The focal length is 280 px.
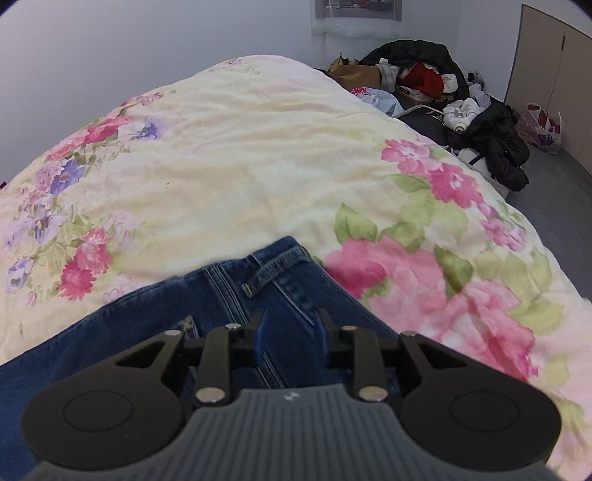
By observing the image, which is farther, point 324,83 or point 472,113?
point 472,113

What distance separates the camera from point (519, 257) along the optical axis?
20.2cm

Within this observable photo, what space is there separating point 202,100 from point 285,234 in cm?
37.4

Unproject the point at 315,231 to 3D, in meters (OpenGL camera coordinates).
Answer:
(0.020, 0.017, -0.257)

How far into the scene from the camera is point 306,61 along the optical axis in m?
1.61

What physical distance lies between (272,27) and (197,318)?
1.85 metres

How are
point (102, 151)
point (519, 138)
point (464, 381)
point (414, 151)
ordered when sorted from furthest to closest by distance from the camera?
point (519, 138)
point (102, 151)
point (414, 151)
point (464, 381)

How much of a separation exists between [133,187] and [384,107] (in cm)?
155.3

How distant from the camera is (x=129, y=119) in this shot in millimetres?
479

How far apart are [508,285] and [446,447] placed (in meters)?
0.23

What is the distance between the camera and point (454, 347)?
190 millimetres

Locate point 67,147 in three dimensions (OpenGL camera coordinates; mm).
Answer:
(-541, 243, -465)

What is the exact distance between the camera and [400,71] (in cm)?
148.8

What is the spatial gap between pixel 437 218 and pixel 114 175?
42.6 centimetres

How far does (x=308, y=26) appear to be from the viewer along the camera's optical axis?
1.41m

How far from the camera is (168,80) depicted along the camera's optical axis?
1.31 m

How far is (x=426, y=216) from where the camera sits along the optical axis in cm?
24.2

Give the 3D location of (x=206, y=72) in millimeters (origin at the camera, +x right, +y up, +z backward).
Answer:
(-214, 434, -558)

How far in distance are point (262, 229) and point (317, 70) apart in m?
0.46

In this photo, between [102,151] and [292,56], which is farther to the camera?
[292,56]

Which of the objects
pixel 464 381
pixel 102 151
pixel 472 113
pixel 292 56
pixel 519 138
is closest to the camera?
pixel 464 381

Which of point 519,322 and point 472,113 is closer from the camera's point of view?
point 519,322

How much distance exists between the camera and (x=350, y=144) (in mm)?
313
